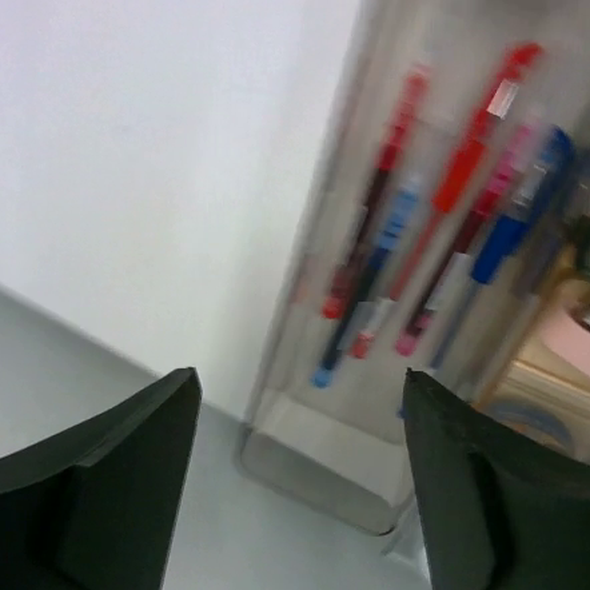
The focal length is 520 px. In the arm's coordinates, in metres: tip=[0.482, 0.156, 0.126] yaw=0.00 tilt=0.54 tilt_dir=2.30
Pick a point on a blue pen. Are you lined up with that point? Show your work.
Blue pen: pixel (545, 178)
Spot straight below the gripper: (386, 263)
Offset right in the image ≈ 0.059 m
Offset up in the image ≈ 0.040 m
Image right, in the arm's axes = (cos(yaw), sin(yaw)) = (cos(0.00), sin(0.00)) = (1.000, 0.000)
Image up, in the arm's axes = (-sin(yaw), cos(yaw)) = (0.000, 1.000)
Move = offset right × image right + offset up × image up = 0.059 × (1.000, 0.000) + 0.040 × (0.000, 1.000) = (0.059, 0.040) m
New position = tip + move = (0.482, 0.156) + (0.059, 0.040) = (0.541, 0.196) m
Distance to move = √(0.059² + 0.040²) = 0.071 m
Lined up (within 0.02 m)? 0.071 ≥ 0.02, so no
